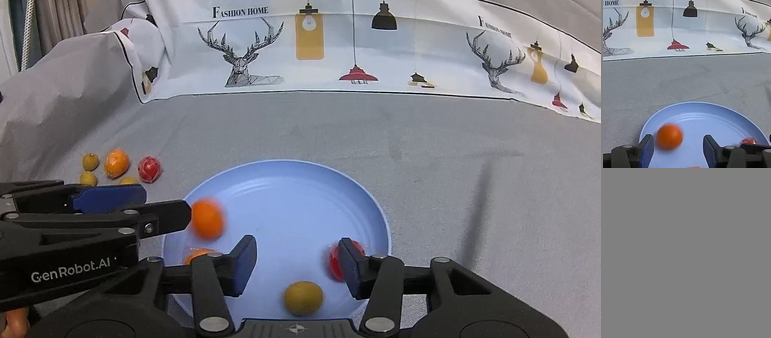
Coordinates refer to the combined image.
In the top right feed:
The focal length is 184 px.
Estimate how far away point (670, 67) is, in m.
0.495
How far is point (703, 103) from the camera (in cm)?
33.4
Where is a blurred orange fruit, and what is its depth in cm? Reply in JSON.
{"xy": [669, 136], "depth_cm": 25.0}
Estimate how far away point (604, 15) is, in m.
0.526
